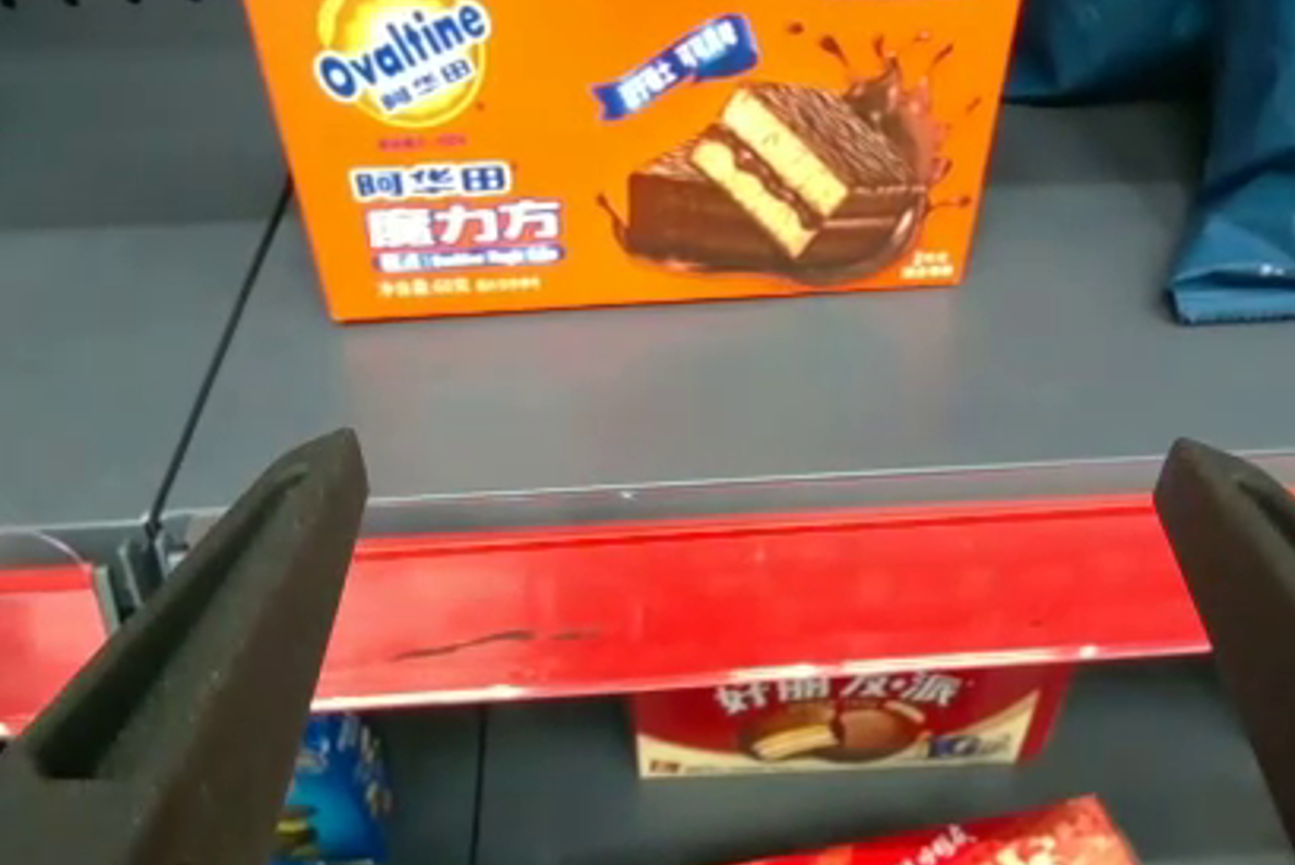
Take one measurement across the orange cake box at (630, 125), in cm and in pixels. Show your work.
Real span ≈ 18.0 cm
Endpoints: (280, 125), (992, 125)
Span in the image = 992 - 280 = 712 px
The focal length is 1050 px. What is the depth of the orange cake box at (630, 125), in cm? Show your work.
Depth = focal length · real span / span in the image = 1050 · 18.0 / 712 = 26.5 cm
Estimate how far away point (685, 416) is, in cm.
25.9
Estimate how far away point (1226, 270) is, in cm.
28.0
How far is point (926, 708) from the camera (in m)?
0.60
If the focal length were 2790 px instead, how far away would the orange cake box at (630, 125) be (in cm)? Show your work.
Depth = focal length · real span / span in the image = 2790 · 18.0 / 712 = 70.5 cm
